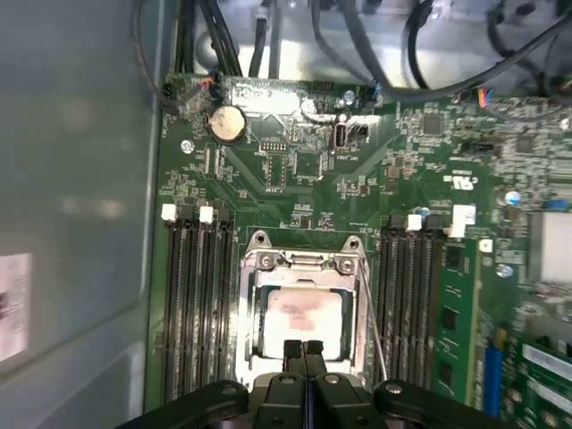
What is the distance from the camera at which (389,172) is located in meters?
0.210

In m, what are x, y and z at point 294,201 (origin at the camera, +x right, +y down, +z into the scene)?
(0.006, -0.010, 0.211)

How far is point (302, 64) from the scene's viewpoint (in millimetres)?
226

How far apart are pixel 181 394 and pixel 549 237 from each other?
0.234 meters

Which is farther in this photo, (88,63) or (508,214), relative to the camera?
(508,214)

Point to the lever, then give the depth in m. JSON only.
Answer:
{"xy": [374, 325], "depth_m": 0.207}

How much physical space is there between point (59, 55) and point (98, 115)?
0.032 metres

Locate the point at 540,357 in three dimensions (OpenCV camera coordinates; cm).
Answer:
(12.7, 6.9, 17.4)

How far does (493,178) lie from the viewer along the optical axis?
0.214 metres

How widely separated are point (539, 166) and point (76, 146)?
0.810 feet

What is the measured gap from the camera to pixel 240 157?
211mm

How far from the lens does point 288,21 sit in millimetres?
226

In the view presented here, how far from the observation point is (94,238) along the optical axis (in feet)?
0.478

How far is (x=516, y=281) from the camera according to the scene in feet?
0.698

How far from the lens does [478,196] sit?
21.3 centimetres

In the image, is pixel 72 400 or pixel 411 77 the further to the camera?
pixel 411 77

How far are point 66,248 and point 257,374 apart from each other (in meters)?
0.125

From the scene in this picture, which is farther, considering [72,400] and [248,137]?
[248,137]
